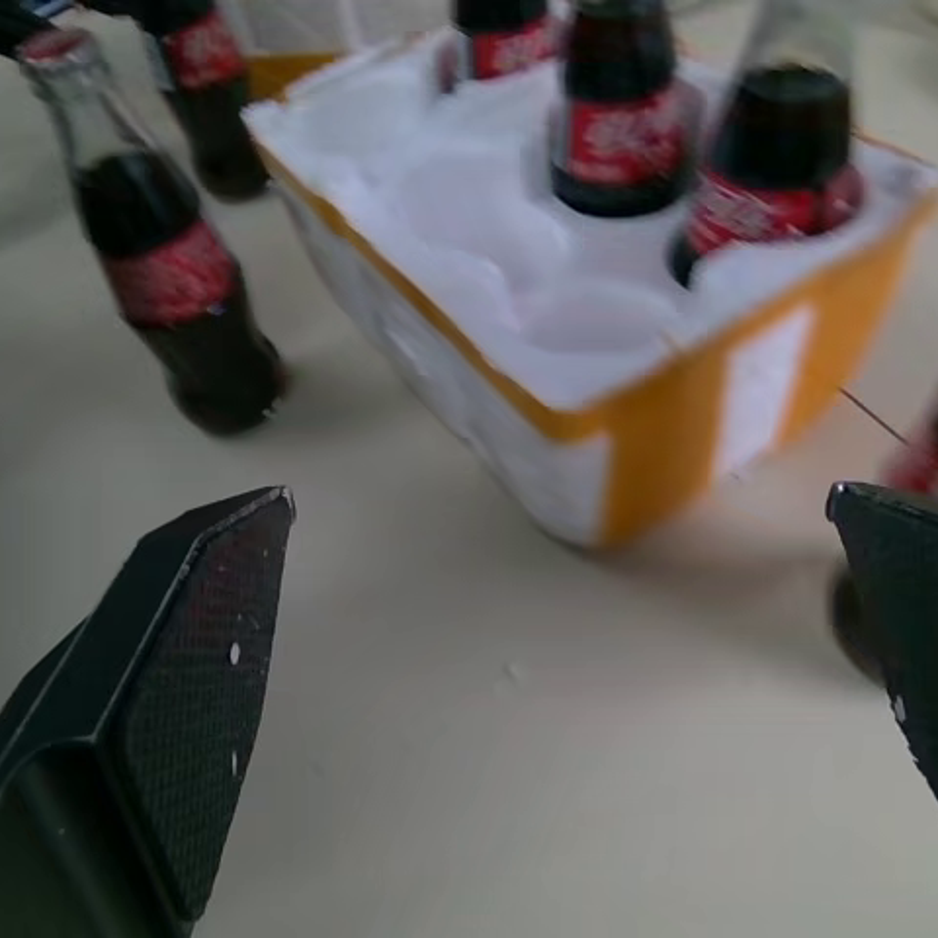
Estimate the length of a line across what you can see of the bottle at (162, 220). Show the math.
True size ≈ 4.5 cm
Endpoints: (99, 257), (198, 199)
Size in the image = √((198 − 99)² + (257 − 199)²) = 115 px
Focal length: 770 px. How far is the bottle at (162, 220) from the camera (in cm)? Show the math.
Distance = focal length × true size / size in the image = 770 × 4.5 / 115 = 30.1 cm
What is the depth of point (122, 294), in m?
0.314
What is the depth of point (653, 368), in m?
0.228
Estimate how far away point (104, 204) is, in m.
0.291
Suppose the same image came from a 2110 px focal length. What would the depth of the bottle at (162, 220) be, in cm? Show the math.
Distance = focal length × true size / size in the image = 2110 × 4.5 / 115 = 82.6 cm
